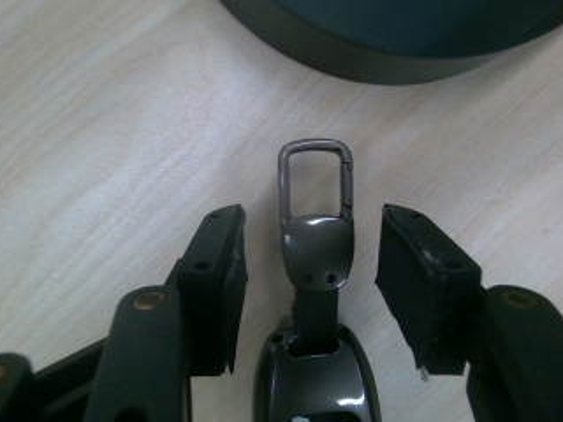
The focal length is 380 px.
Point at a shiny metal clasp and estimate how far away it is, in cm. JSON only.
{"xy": [315, 234], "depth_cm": 8.8}
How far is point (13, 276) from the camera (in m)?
0.12
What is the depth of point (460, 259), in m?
0.07
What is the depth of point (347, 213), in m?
0.09
